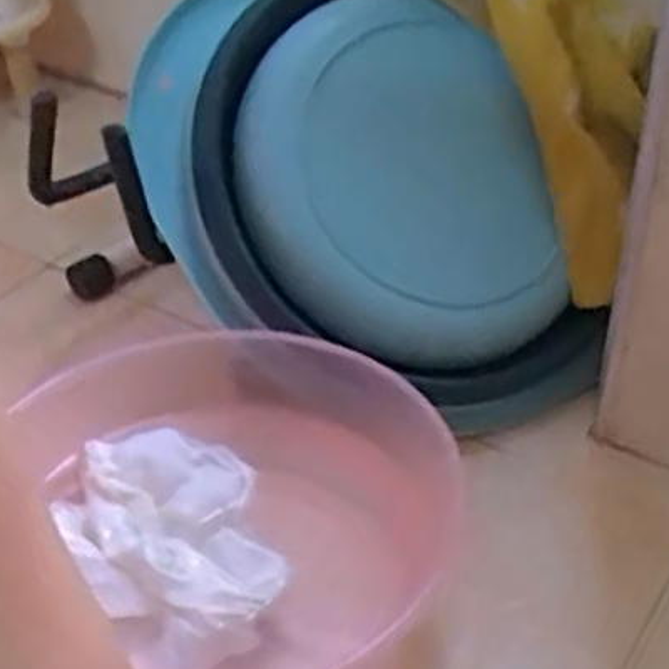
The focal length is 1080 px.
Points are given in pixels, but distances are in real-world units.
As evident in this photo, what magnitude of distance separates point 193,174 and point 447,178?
0.564 feet

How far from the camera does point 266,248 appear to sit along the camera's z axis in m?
0.73

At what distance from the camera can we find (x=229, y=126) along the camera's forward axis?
74.8 cm

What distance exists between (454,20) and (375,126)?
96mm

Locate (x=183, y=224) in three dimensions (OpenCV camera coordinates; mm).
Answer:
(-102, -74, 739)

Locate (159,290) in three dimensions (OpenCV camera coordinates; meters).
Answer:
(-0.150, -0.038, 0.942)

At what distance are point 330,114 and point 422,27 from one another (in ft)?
0.28

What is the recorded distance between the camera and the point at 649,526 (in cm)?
72.3

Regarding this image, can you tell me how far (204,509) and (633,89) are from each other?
0.43 metres

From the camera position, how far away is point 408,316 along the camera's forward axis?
2.413 feet

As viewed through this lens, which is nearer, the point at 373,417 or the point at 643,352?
the point at 373,417

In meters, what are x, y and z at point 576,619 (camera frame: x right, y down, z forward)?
(0.150, 0.178, 0.656)

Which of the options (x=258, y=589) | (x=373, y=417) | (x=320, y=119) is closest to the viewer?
(x=258, y=589)

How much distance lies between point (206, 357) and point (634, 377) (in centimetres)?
33.2

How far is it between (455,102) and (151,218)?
22.0 centimetres

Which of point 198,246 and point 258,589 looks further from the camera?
point 198,246

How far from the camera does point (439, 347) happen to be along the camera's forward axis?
748 mm

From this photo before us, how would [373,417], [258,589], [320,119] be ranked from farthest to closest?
1. [320,119]
2. [373,417]
3. [258,589]

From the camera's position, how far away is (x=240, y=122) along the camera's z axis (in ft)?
2.49

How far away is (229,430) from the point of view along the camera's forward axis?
2.423 feet

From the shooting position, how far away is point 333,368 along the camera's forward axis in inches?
27.85

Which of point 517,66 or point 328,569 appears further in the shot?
point 517,66

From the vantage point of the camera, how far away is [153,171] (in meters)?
0.74
